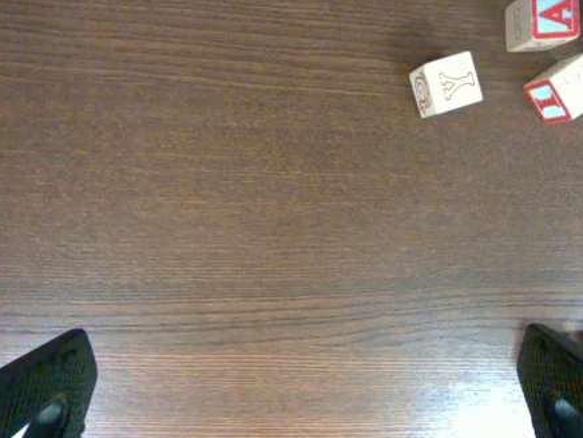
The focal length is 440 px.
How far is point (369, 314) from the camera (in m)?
0.30
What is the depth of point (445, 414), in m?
0.30
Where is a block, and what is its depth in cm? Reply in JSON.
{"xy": [444, 81], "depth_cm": 25.7}
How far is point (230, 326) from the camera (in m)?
0.29
